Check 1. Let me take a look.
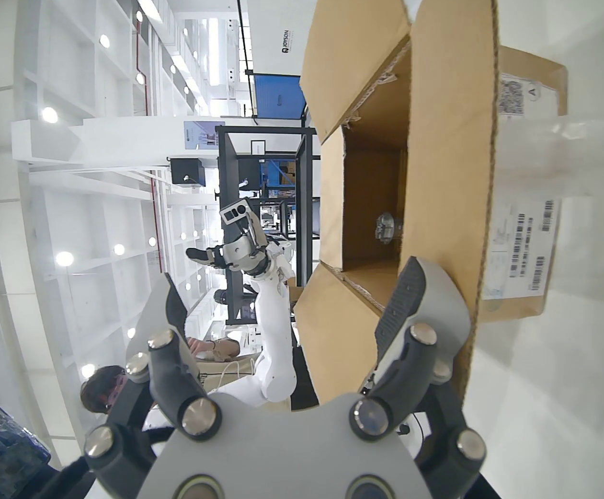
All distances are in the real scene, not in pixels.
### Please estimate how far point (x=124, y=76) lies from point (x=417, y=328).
roughly 5.73 metres

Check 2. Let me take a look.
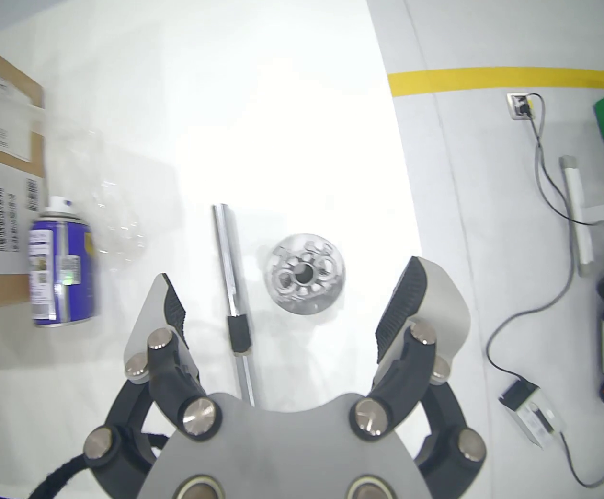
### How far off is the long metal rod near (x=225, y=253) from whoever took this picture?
roughly 0.21 metres

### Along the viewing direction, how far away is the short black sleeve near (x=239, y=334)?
roughly 0.20 metres

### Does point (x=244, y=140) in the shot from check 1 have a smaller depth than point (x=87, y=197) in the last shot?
no

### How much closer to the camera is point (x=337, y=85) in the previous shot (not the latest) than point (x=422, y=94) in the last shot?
0.57 metres

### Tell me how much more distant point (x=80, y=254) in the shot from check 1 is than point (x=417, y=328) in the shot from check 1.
roughly 3.22 metres

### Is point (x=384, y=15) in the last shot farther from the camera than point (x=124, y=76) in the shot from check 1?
no

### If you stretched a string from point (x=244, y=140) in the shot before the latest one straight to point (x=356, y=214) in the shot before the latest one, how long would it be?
roughly 3.87 metres

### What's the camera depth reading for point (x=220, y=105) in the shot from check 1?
roughly 5.23 metres

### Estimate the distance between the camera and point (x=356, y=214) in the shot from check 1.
roughly 0.45 metres

